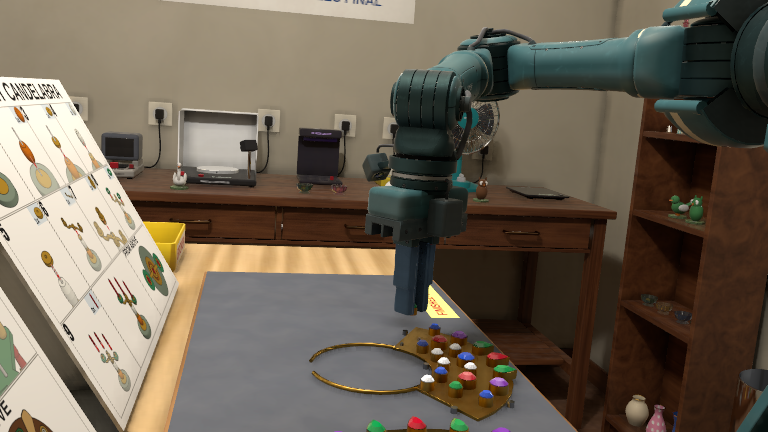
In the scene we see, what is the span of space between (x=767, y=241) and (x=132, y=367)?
5.889ft

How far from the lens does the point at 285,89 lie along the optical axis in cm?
260.8

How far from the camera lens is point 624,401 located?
2.34 metres

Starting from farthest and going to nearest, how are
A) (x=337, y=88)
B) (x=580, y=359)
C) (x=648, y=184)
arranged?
(x=337, y=88), (x=580, y=359), (x=648, y=184)

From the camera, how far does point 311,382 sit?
0.63 m

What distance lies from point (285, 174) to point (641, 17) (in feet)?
4.82

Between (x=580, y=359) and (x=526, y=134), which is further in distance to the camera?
(x=526, y=134)

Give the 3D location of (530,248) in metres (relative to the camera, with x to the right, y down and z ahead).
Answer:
(0.481, 0.107, 2.281)

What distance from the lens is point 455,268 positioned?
2.86 metres

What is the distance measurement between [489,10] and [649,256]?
112.2 centimetres

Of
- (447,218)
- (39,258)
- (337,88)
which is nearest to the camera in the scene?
(39,258)

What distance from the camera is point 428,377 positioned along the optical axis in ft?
2.03

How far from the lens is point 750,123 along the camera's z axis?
718 millimetres

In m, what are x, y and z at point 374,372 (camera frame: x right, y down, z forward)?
(-0.009, 0.149, 0.660)

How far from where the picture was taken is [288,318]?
2.624 feet

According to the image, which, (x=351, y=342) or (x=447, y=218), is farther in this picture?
(x=351, y=342)

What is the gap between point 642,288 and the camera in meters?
2.28

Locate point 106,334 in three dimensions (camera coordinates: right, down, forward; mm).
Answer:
(-238, 102, 597)

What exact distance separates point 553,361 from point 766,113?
1.91 meters

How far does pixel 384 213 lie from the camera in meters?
0.68

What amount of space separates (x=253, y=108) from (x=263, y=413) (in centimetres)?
215.0

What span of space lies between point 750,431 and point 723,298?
1.23 metres

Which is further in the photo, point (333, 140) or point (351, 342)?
point (333, 140)
